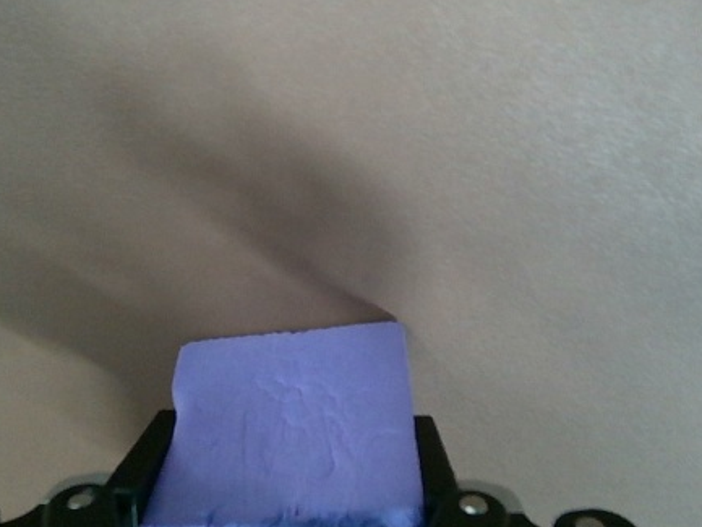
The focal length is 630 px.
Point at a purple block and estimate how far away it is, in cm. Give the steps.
Position in the image: (294, 420)
Opposite edges: (175, 435), (412, 415)
Apparent size = sqrt((412 - 175)**2 + (435 - 415)**2) = 238 px
True size ~ 5.3 cm
Distance from the camera = focal length * true size / apparent size = 630 * 5.3 / 238 = 14.0 cm
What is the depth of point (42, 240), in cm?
15.5
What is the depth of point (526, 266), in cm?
16.0
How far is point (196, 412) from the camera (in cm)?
14.6
